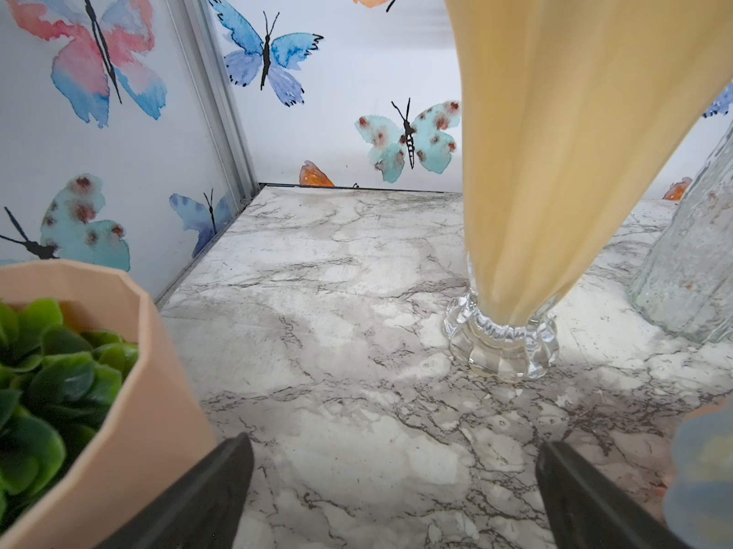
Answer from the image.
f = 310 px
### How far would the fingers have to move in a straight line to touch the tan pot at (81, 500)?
The tan pot is 7.7 centimetres away.

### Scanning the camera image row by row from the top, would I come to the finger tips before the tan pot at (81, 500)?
Yes.

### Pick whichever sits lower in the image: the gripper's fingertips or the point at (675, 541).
The point at (675, 541) is lower in the image.

